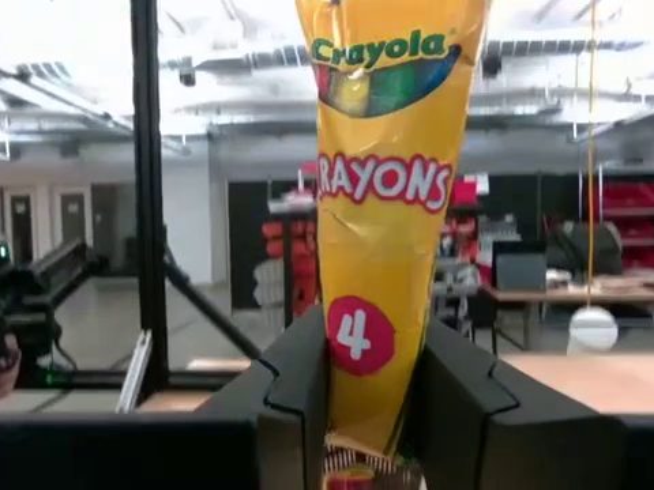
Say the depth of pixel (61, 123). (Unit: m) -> 4.430 m from the camera.
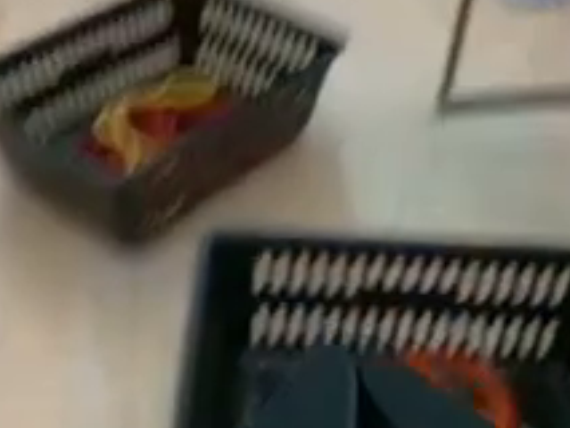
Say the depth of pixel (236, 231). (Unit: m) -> 0.307 m from the camera.
